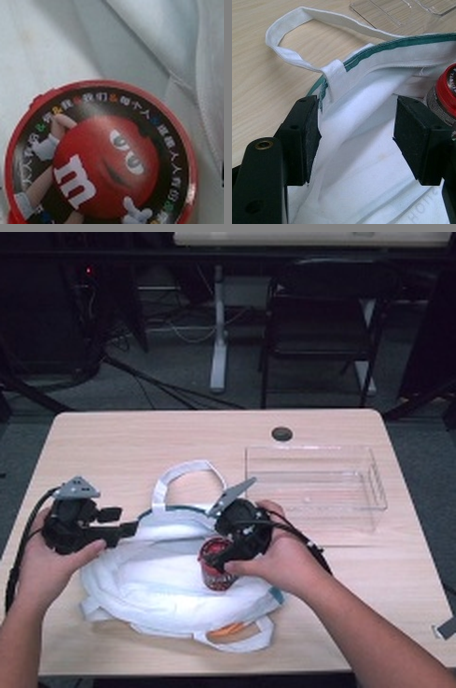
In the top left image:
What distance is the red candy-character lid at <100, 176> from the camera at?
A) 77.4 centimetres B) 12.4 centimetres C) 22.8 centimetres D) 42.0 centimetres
B
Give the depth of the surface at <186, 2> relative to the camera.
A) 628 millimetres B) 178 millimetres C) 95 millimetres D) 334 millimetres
B
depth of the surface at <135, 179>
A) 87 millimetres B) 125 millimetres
B
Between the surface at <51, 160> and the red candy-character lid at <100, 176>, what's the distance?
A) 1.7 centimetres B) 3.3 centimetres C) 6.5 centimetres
A
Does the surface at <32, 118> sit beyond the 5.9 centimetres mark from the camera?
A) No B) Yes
B
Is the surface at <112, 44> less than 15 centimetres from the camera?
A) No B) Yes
A
